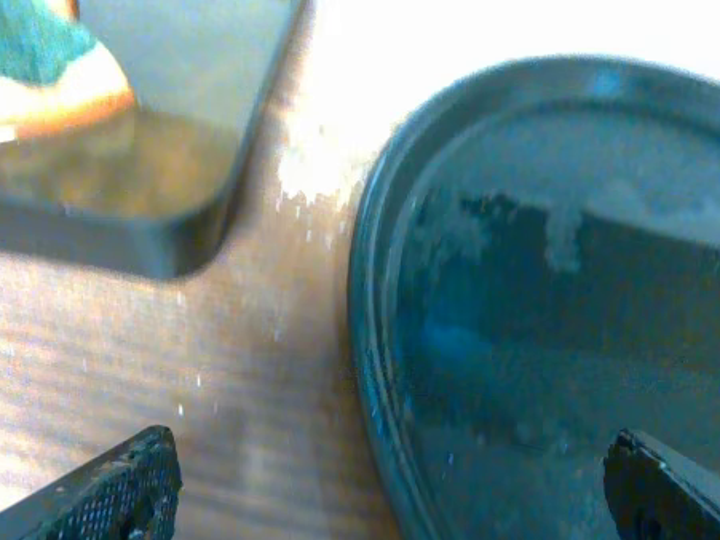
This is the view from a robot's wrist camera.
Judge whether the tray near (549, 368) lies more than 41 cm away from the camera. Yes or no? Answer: No
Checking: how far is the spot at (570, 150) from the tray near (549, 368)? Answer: 13.0 cm
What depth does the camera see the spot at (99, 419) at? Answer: 15.5 cm
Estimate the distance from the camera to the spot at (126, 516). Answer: 8.2 cm
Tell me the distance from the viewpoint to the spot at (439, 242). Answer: 21.4 cm
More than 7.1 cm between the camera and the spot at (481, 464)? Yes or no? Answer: Yes
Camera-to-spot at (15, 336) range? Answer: 16.5 cm
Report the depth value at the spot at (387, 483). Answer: 14.5 cm
